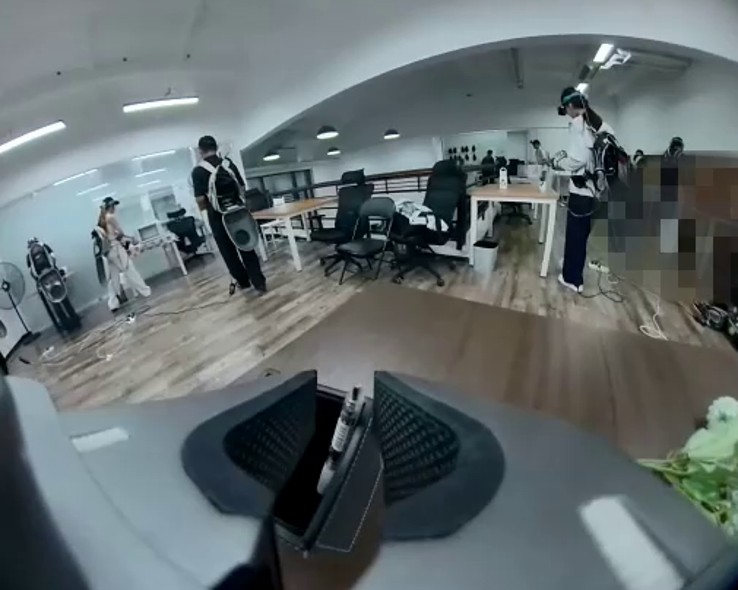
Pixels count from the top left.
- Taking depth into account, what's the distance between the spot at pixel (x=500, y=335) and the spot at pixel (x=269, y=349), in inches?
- 58.5 inches
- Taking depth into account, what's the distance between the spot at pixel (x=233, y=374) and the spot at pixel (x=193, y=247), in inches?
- 136.0 inches
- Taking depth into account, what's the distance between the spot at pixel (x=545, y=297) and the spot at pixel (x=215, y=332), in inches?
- 110.5 inches
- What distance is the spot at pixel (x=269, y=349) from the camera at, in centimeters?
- 147.0 centimeters
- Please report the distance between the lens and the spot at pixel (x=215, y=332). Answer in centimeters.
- 166.6 centimeters
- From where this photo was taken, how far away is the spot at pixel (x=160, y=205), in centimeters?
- 308.4 centimeters
